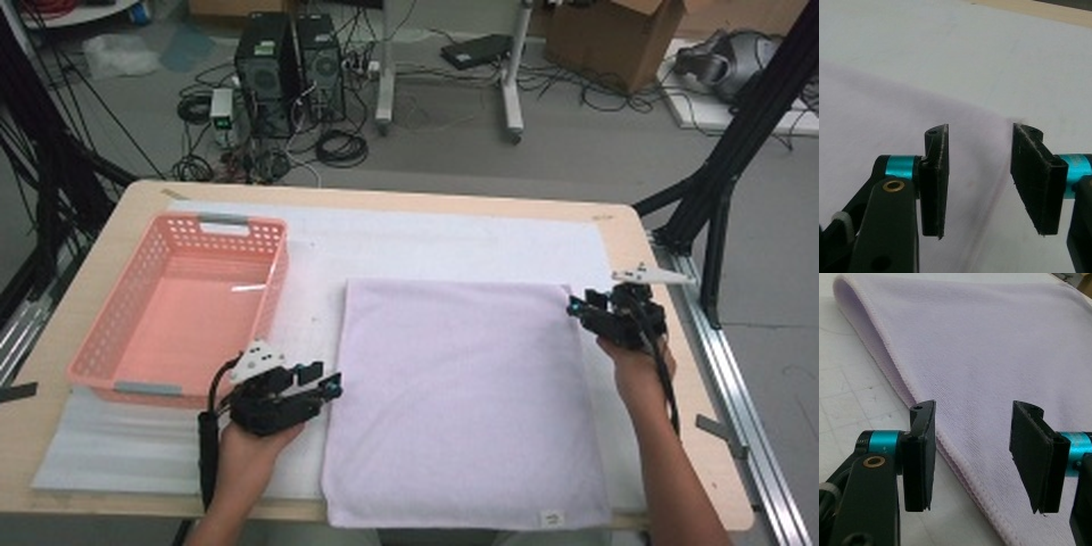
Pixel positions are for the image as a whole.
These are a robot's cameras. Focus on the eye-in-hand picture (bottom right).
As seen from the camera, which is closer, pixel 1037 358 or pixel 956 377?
pixel 956 377

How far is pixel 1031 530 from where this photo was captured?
0.410ft

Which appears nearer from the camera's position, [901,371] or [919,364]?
[901,371]

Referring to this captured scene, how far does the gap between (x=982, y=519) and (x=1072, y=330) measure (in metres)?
0.293

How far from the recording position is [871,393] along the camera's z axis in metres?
0.154

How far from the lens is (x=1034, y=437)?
83 millimetres

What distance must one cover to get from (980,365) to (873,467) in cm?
16.0

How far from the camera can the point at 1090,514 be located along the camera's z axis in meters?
0.068

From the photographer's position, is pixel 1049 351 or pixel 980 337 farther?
pixel 1049 351

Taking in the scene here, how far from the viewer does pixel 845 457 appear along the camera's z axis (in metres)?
0.121

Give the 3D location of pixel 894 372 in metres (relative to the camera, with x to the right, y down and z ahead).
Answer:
(-0.042, -0.026, 0.170)

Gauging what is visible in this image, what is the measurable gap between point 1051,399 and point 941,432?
11.1 cm

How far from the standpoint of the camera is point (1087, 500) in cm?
6.9

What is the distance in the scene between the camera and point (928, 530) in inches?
4.38

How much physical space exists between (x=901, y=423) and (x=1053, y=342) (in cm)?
21.9

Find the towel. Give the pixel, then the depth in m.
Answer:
[1026, 358], 0.243 m

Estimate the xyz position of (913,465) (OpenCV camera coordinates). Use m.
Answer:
(-0.012, 0.017, 0.073)

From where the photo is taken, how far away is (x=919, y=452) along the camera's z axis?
0.237 feet
